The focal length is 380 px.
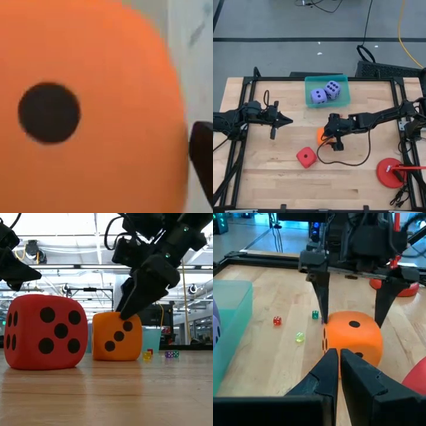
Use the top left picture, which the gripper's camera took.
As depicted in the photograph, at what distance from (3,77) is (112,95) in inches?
1.17

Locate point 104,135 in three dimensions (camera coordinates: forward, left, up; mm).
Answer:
(104, 1, -7)

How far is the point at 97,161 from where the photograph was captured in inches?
4.03

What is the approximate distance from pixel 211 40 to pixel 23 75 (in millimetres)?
142

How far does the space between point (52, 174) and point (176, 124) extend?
37 mm

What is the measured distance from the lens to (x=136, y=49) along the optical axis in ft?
0.36

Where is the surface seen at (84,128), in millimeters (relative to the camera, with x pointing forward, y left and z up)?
(102, 6, -6)

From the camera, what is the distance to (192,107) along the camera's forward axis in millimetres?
204

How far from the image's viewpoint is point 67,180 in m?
0.10

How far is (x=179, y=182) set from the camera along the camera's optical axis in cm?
11.1

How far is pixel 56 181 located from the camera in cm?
9.8

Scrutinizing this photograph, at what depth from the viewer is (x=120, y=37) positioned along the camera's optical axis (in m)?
0.11

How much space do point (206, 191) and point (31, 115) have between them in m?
0.05

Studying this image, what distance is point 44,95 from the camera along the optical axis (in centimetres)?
10.0

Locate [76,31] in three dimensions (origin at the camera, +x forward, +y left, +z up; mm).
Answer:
(105, 8, 21)

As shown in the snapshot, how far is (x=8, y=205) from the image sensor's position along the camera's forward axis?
3.71 inches

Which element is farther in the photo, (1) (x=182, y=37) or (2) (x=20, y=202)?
(1) (x=182, y=37)

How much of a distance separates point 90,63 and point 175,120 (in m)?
0.03

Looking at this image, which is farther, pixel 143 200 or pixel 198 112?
pixel 198 112
